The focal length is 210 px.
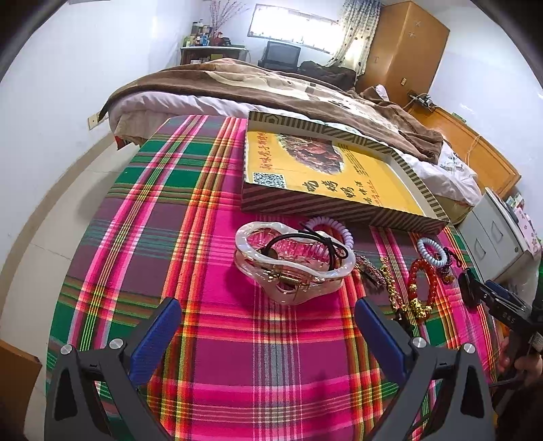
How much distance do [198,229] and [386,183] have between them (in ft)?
1.04

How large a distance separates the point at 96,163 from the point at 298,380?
1.56 meters

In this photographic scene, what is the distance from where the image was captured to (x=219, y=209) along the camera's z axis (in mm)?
202

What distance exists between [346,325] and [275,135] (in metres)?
0.32

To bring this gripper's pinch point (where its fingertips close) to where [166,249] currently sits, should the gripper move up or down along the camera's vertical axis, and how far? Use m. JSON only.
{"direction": "up", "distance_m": 0.025}

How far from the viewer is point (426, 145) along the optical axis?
0.90 metres

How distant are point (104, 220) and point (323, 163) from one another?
304 millimetres

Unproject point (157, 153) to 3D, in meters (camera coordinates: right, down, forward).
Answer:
(-0.158, -0.120, 0.248)

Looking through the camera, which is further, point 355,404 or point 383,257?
point 383,257

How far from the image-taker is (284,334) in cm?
13.8

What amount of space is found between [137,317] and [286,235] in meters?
0.13

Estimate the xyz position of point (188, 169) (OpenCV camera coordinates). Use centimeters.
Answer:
(-9.9, -8.3, 23.4)

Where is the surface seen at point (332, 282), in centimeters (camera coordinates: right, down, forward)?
(5.0, 3.5, 15.6)

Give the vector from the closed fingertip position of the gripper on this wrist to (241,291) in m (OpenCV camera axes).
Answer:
(-0.021, 0.006, 0.023)

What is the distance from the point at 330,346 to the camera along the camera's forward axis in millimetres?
138

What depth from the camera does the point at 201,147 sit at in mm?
273

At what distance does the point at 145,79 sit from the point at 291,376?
91.9 cm

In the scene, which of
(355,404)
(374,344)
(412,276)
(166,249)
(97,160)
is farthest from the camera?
(97,160)

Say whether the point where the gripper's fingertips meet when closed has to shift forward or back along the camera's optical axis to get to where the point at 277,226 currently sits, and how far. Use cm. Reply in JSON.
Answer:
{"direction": "forward", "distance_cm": 2.7}

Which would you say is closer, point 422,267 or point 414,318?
point 414,318

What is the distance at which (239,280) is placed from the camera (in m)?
0.16

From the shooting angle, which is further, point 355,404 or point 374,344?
point 355,404

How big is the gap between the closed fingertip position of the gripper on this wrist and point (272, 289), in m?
0.02

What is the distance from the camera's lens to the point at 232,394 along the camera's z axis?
10.4 cm

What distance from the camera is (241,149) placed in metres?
0.29

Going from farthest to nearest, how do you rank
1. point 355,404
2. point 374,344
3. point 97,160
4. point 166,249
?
1. point 97,160
2. point 166,249
3. point 355,404
4. point 374,344

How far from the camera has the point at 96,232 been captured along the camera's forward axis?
0.15 meters
